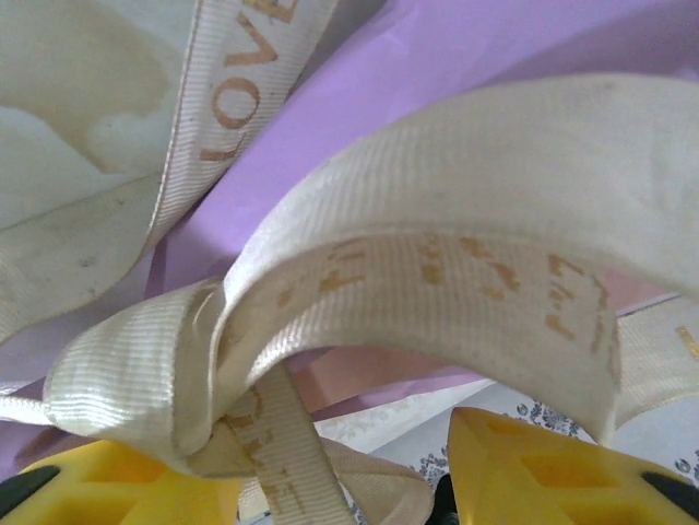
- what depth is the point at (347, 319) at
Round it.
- I'd say 7 centimeters.
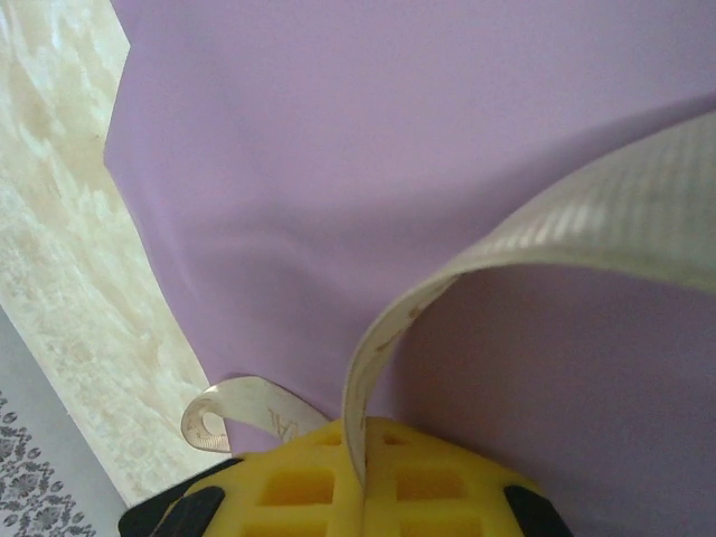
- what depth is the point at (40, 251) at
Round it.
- I'd say 31 centimeters.
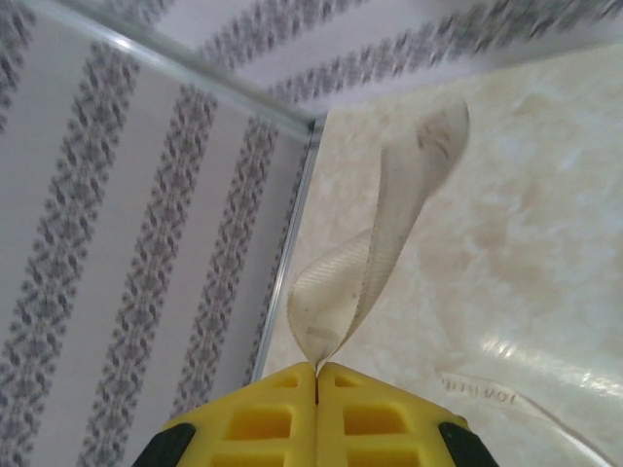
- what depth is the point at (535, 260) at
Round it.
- I'd say 37 centimeters.
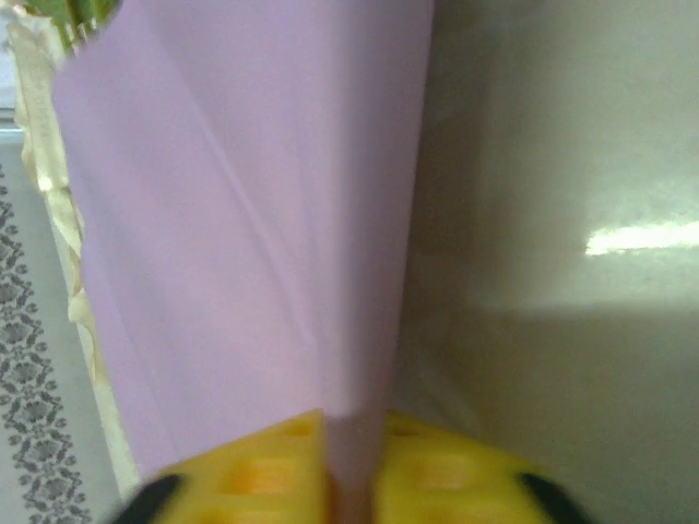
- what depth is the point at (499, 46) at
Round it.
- I'd say 7 centimeters.
